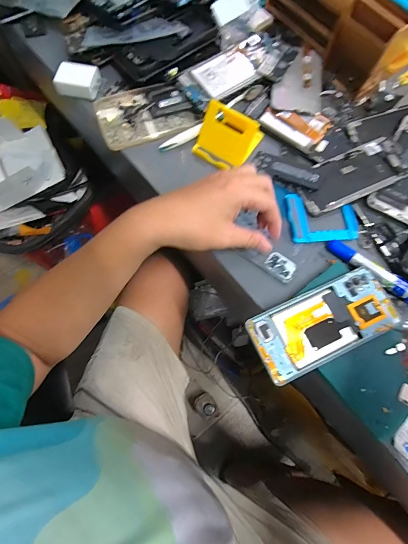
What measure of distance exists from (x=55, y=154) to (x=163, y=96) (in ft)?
1.393

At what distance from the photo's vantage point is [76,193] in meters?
0.811

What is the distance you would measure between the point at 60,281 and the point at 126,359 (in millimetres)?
240

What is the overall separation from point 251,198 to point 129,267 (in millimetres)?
152

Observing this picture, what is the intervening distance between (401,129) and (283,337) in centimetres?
33.2

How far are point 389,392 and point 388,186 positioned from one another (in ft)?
0.831

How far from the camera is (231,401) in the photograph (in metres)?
1.010

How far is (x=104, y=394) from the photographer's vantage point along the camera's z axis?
1.716 feet

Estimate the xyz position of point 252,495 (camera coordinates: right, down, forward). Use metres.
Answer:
(0.088, 0.408, 0.575)

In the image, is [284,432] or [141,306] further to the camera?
[284,432]

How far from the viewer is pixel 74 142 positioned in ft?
2.741

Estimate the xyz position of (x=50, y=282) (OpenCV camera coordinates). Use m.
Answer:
(-0.172, 0.012, 0.353)

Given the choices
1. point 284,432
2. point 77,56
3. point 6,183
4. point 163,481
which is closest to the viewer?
point 163,481

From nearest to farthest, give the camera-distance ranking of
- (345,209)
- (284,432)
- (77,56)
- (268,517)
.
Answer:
(345,209), (77,56), (268,517), (284,432)

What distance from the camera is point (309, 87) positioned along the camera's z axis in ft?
1.506

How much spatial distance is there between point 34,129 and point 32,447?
0.779m

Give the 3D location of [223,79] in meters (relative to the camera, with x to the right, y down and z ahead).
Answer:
(0.028, -0.271, 0.446)

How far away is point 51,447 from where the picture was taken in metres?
0.276

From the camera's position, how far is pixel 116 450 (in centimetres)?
33.9

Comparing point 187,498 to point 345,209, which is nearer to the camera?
point 187,498

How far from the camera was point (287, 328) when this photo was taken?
0.341 m

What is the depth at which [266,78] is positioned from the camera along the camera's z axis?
44.6 cm

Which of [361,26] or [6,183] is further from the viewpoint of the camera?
[6,183]
